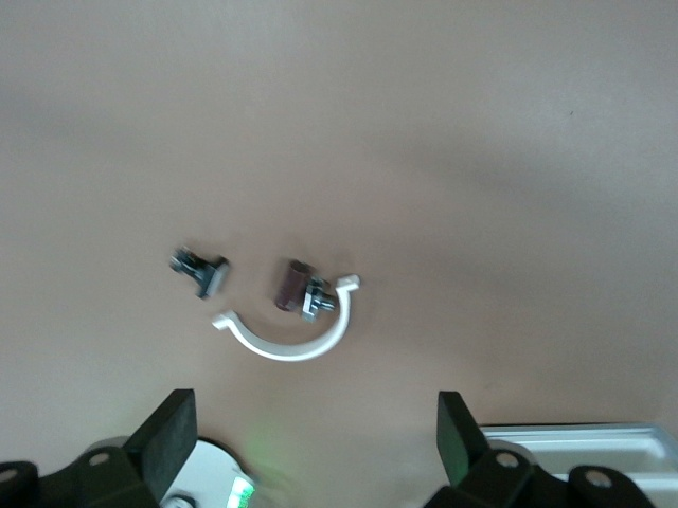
i need the depth for pixel (368, 320)
Roughly is fine.
=> about 0.56 metres
Calculate the distance from pixel (323, 57) to pixel (647, 62). Roughly is fine.
=> about 0.34 metres
Find the distance between pixel (283, 36) and the camera. Roughly is fine.
=> about 0.42 metres
Give me the range from the camera to pixel (13, 296). Roughly is fine.
=> about 0.55 metres
depth of pixel (647, 62)
Roughly is fine.
=> about 0.42 metres
Assess if pixel (288, 482) is at a larger distance from the camera than pixel (323, 57).
=> yes
